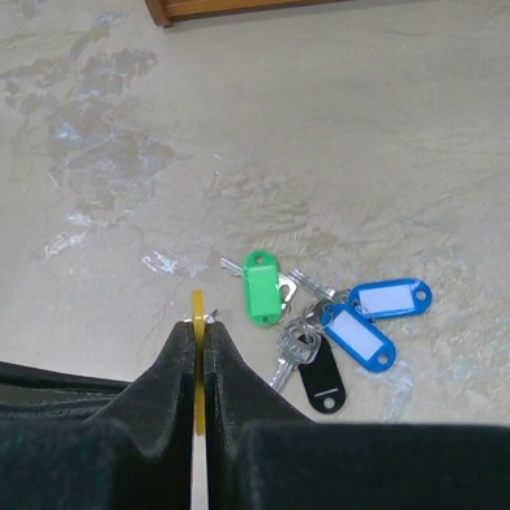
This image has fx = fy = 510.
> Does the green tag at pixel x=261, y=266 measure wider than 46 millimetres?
no
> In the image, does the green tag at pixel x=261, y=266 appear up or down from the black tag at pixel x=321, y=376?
up
